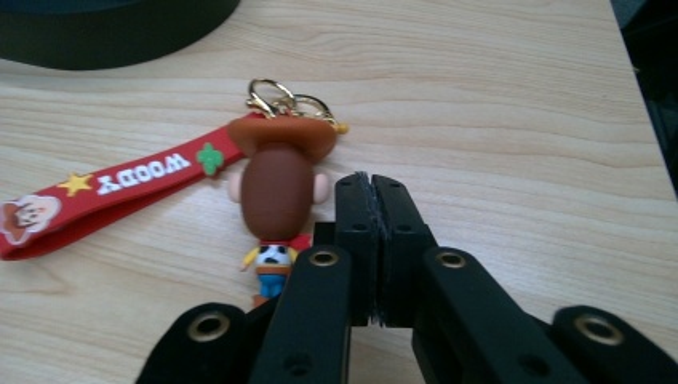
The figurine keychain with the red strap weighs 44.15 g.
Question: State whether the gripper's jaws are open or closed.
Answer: Closed

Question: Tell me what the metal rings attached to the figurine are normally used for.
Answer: Holding keys or clipping onto a bag

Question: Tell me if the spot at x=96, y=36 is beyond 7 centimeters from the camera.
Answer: yes

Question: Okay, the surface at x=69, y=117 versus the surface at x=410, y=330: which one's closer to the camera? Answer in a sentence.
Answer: It looks like the surface at x=410, y=330 is nearer.

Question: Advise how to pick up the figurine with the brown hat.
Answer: Grip it gently around its large head, keeping the strap and metal rings clear of the jaws.

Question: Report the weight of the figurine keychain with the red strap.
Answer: The figurine keychain weighs 44.15 g.

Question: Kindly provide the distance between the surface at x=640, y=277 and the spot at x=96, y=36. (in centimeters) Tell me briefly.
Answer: Around 25.2 centimeters.

